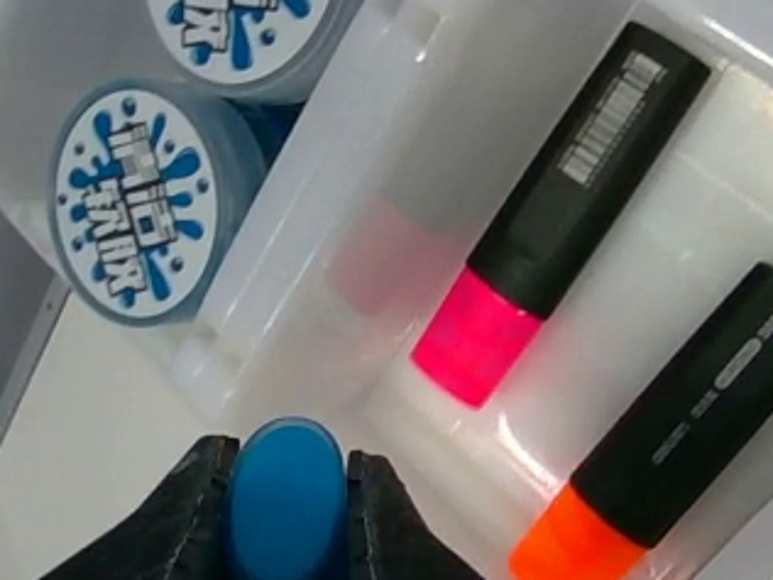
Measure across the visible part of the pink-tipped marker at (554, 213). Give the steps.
Real span ≈ 2.4 cm
Endpoints: (517, 188), (598, 243)
Apparent span = √((598 − 517)² + (243 − 188)²) = 98 px
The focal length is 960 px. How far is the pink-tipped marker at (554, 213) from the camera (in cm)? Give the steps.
Depth = focal length × real span / apparent span = 960 × 2.4 / 98 = 23.5 cm
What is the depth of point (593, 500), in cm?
24.4
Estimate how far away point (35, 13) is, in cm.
26.4
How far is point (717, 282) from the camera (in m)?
0.24
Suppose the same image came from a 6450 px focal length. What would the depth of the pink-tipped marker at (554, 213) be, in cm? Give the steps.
Depth = focal length × real span / apparent span = 6450 × 2.4 / 98 = 158.0 cm
